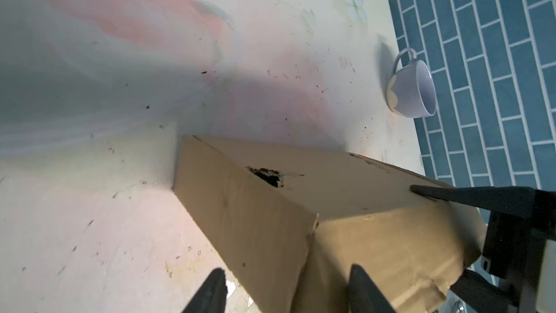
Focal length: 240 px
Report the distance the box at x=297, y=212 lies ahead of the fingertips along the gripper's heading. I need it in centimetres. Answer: 2.0
